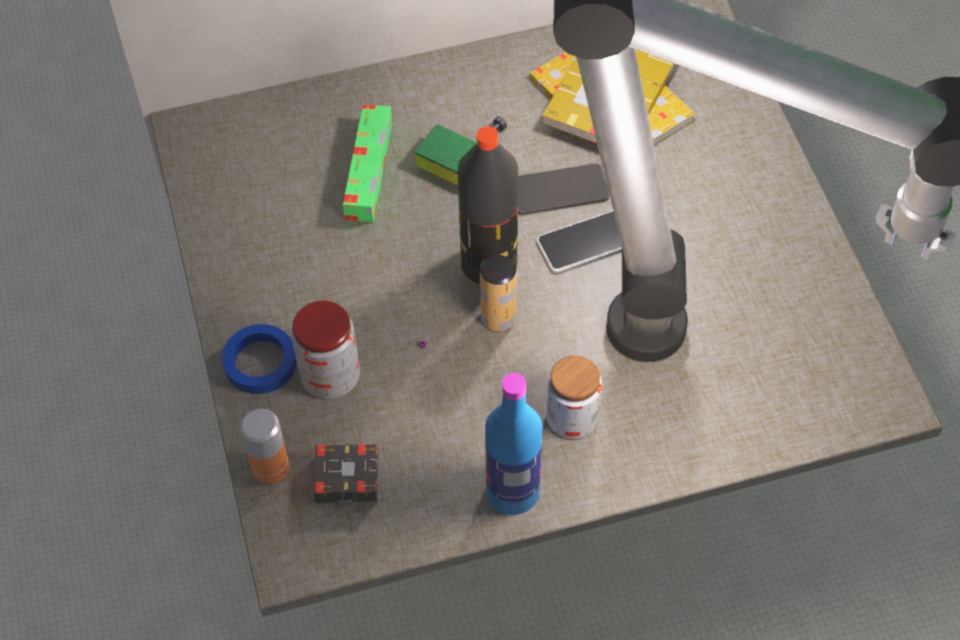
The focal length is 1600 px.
the jar at <573, 397> z distance from camera (m):
2.21
sensor-to-bottle at <513, 450> distance (m):
2.09
the jar at <573, 397> to the bottle at <513, 450> dist (m):
0.16
depth reading for the surface at <677, 188> (m):
2.55
the surface at <354, 466> distance from lens (m):
2.25
depth reading for the surface at <366, 165> (m):
2.53
estimated 3D distance, the surface at <514, 139> to the surface at <366, 165> (m):
0.25
range to the surface at <223, 361> (m):
2.36
